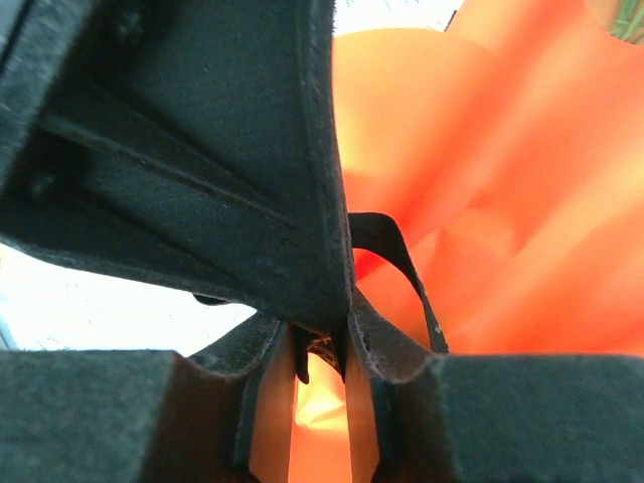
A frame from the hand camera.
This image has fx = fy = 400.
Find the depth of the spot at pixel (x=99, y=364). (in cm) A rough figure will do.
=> 3cm from the camera.
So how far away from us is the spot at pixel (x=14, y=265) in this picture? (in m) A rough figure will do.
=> Close to 0.35m.
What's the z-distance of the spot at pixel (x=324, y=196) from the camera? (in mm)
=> Somewhere near 82mm.
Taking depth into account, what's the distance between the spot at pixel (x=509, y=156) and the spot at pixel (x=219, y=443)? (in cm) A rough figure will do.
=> They're about 22cm apart.
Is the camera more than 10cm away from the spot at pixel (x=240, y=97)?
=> No.
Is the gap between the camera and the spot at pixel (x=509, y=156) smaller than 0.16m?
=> No.
